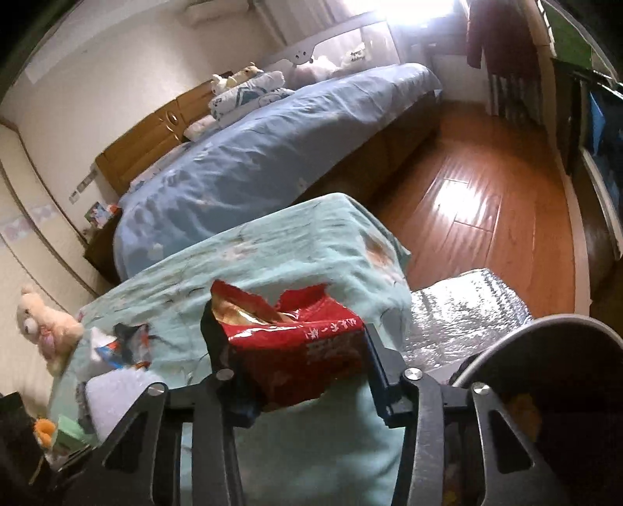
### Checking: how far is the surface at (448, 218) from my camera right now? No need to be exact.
approx. 0.81 m

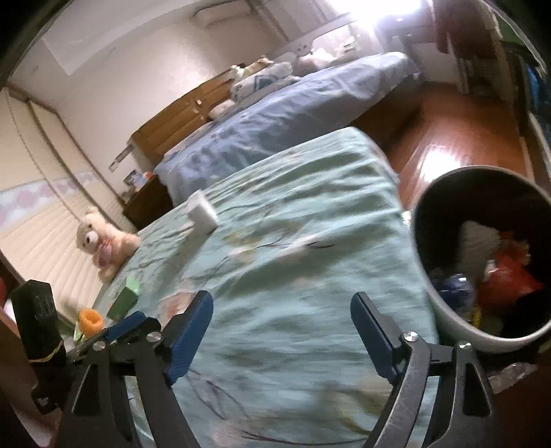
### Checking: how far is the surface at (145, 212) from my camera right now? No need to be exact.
approx. 1.94 m

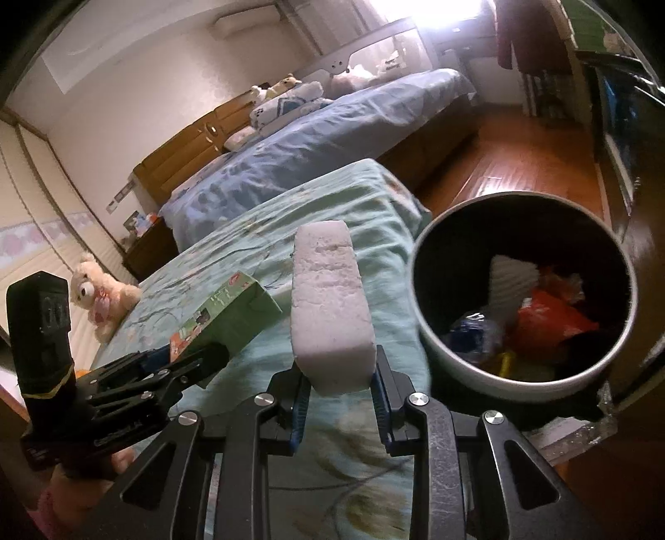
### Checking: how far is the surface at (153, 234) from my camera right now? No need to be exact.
approx. 1.78 m

